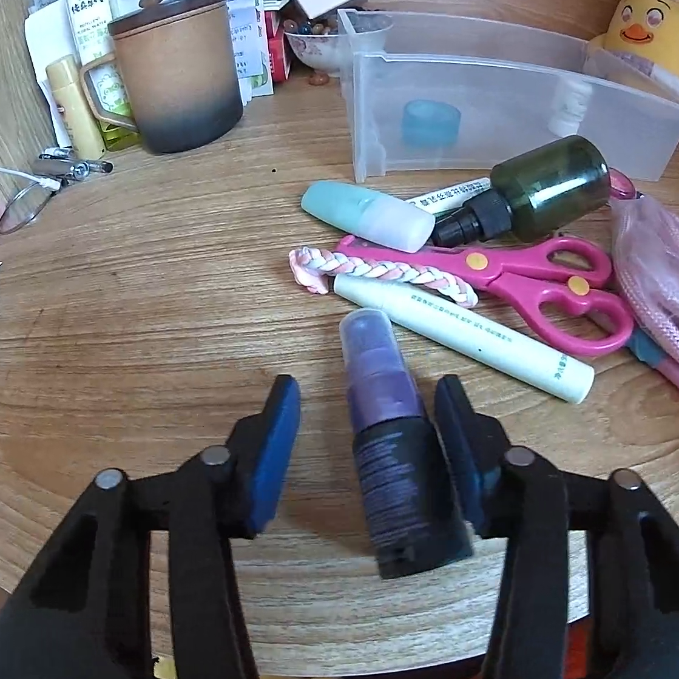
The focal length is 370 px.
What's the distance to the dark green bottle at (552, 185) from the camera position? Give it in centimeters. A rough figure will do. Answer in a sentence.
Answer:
The dark green bottle at (552, 185) has a depth from the camera of 15 centimeters.
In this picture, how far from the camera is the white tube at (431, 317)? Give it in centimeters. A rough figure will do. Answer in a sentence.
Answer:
The white tube at (431, 317) appears at a camera distance of 13 centimeters.
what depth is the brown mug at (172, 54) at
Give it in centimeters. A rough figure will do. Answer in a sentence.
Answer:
In camera coordinates, the brown mug at (172, 54) has a depth of 18 centimeters.
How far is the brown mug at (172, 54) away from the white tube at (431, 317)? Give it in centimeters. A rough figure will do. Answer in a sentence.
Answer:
The vector from the brown mug at (172, 54) to the white tube at (431, 317) has a length of 23 centimeters.
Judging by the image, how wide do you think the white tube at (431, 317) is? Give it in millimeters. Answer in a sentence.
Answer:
The true width of the white tube at (431, 317) is 16 millimeters.
